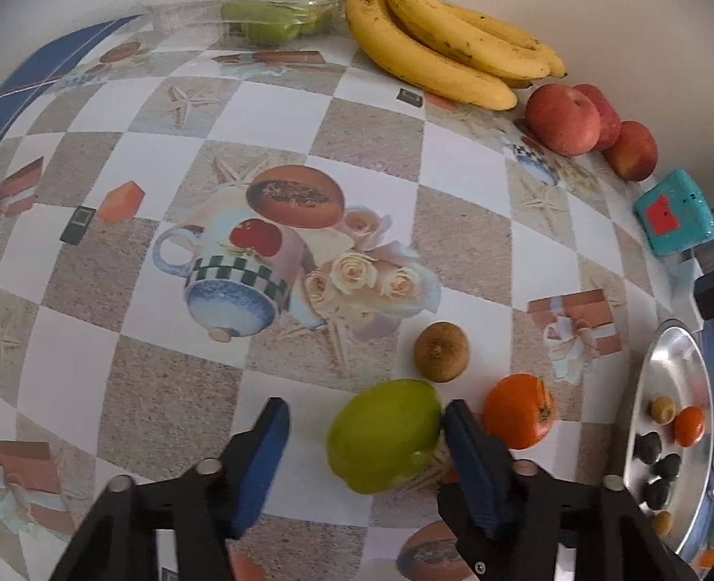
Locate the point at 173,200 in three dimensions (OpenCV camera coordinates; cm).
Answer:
(-9.9, -5.1, 15.0)

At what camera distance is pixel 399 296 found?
0.157 metres

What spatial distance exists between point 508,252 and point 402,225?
70 millimetres

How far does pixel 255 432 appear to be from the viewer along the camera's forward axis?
0.291ft

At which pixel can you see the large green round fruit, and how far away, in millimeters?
(384, 434), 102 millimeters

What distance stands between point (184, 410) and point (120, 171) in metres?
0.147

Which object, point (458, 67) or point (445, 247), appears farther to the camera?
point (458, 67)

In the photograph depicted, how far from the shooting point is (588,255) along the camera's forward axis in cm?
20.3

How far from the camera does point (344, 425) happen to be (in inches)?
4.17

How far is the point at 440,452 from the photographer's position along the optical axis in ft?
0.444

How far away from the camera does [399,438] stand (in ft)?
0.336

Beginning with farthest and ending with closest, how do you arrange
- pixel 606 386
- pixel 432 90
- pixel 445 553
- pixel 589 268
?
pixel 432 90 → pixel 589 268 → pixel 606 386 → pixel 445 553

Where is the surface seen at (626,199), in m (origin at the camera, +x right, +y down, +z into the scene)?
(0.306, -0.113, 0.263)

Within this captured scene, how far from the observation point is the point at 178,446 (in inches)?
4.41

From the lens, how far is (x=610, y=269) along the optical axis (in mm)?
207

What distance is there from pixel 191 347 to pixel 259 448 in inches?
2.72

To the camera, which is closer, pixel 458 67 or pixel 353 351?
pixel 353 351
